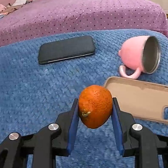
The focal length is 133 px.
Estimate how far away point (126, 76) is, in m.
0.252
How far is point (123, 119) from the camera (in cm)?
8.5
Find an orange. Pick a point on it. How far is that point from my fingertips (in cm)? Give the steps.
Where the fingertips would meet: at (94, 104), depth ≈ 13.1 cm
Orange: at (95, 106), depth ≈ 9.7 cm
Ahead = object depth − fingertip depth = 9.7 − 13.1 = -3.4 cm
Right of the fingertips ≈ 0.1 cm
Down from the fingertips ≈ -0.8 cm
Total distance = √(ahead² + right² + down²) = √((-3.4)² + 0.1² + (-0.8)²) = 3.5 cm
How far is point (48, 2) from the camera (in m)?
1.524
